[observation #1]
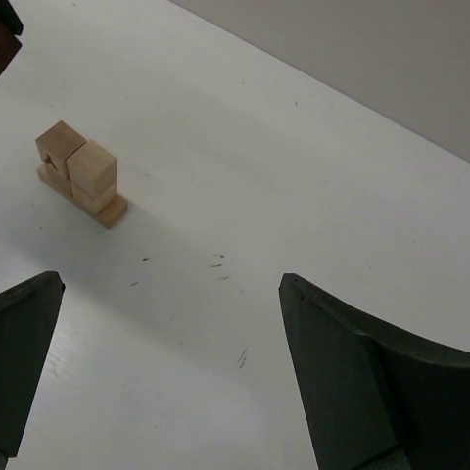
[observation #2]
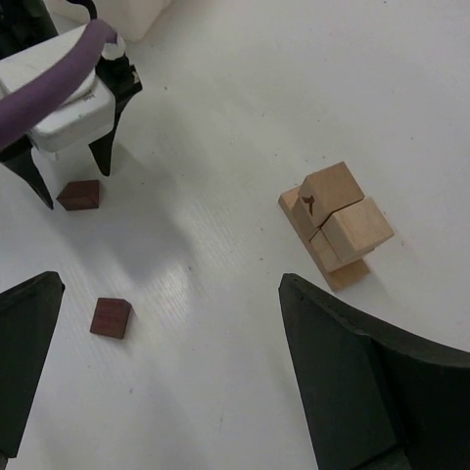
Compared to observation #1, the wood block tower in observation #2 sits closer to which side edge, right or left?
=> right
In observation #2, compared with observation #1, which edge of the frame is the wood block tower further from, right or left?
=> left
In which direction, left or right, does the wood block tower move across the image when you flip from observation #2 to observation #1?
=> left
